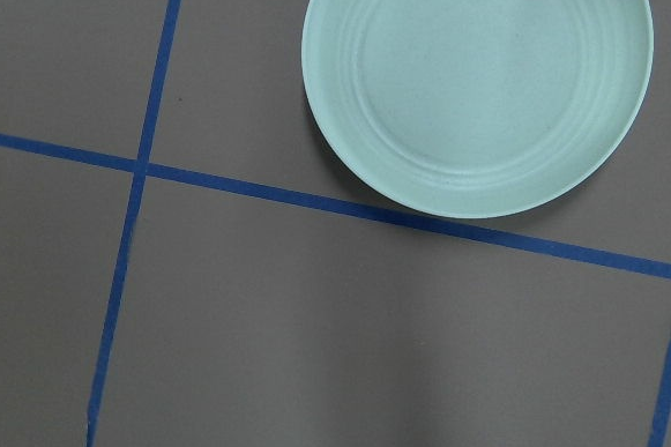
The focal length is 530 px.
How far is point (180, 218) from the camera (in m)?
0.412
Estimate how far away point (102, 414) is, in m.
0.420
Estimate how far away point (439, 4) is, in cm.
38.1
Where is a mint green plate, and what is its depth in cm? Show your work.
Location: (477, 61)
Endpoints: (304, 74), (649, 74)
Span in pixels = 649 - 304 = 345 px
True span ≈ 22.6 cm
Depth = focal length * true span / span in pixels = 530 * 22.6 / 345 = 34.7 cm
